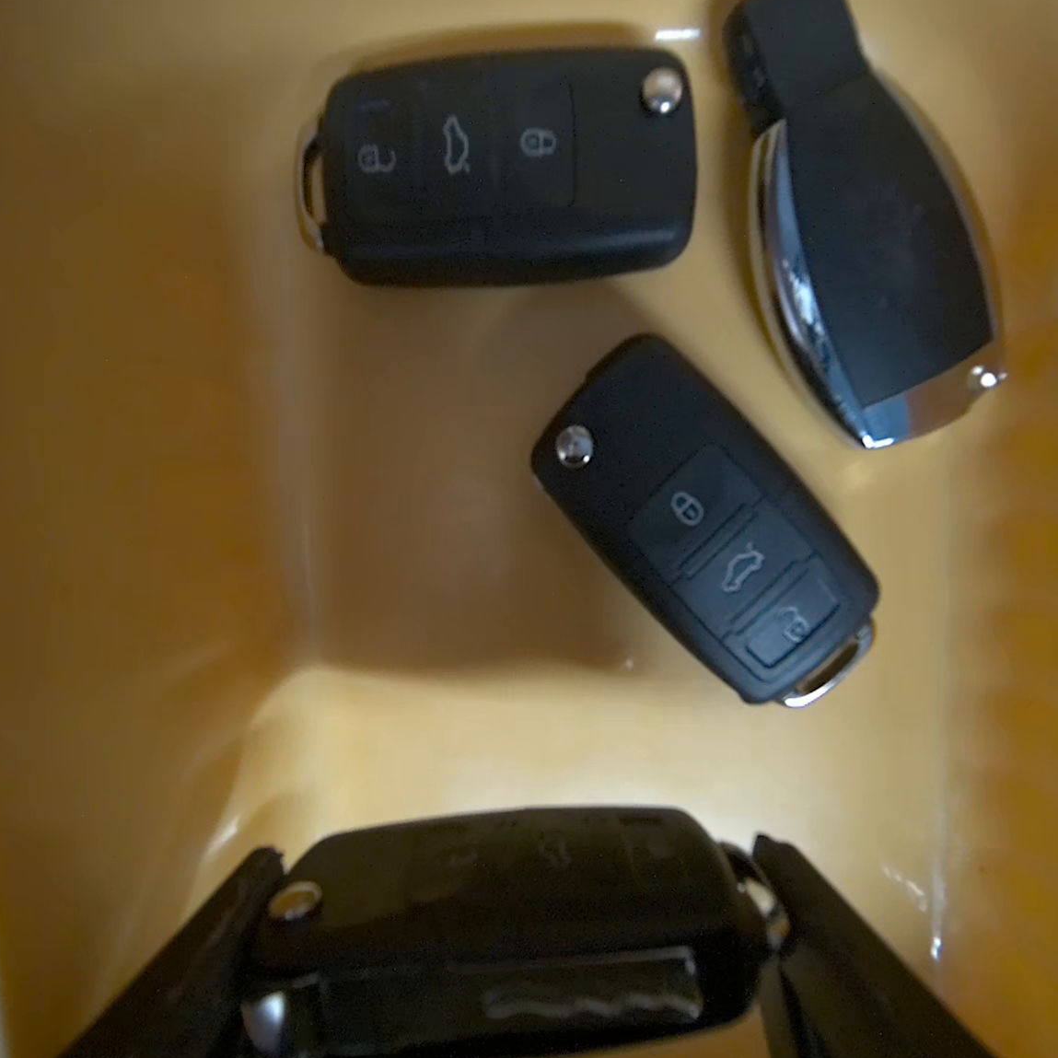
**Question:** How wide must the gripper open to fit around the car key at pixel (661,472)?
**Answer:** 0.033 m.

**Question:** Out of the dark key at pixel (538,933) and the car key at pixel (661,472), which one is the farther away?
**Answer:** The car key.

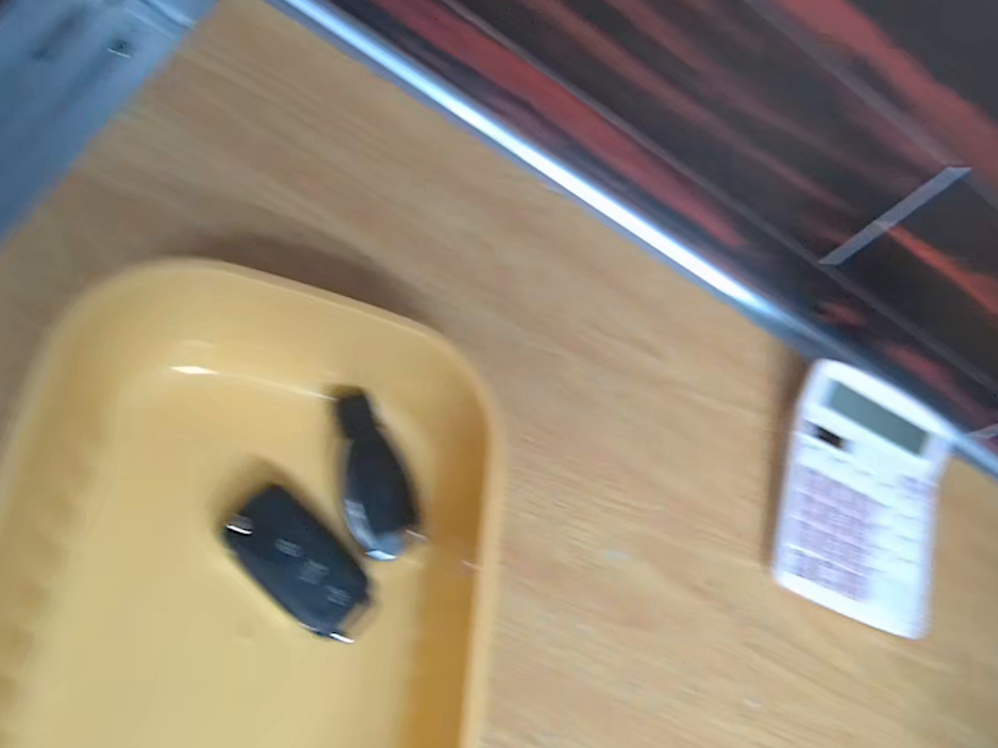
**Question:** Out of the black key fob at pixel (297,558) and the white calculator at pixel (871,447), which one is the farther away?
**Answer:** The white calculator.

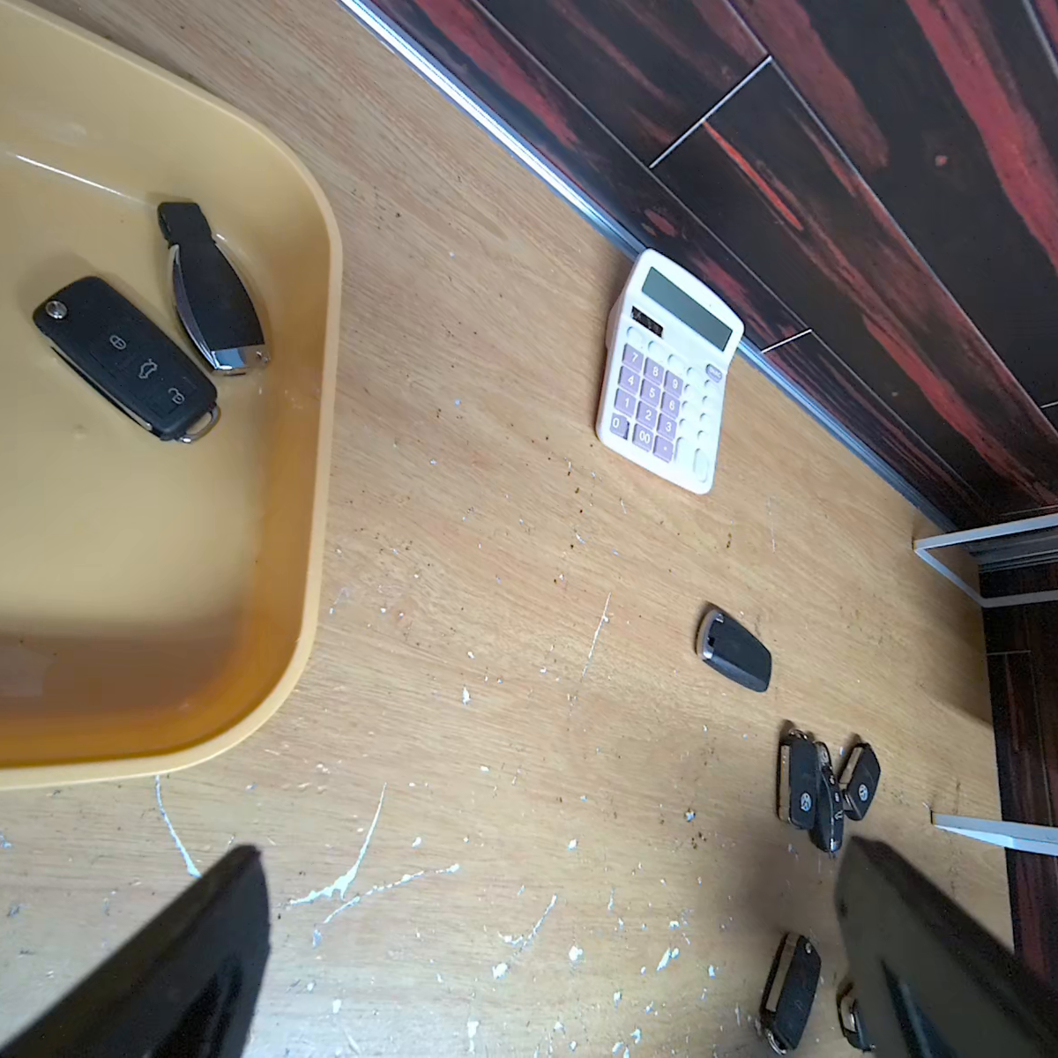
**Question:** Out of the white calculator at pixel (675,332) and the chrome-edged car key at pixel (217,310), which one is the farther away?
**Answer:** The white calculator.

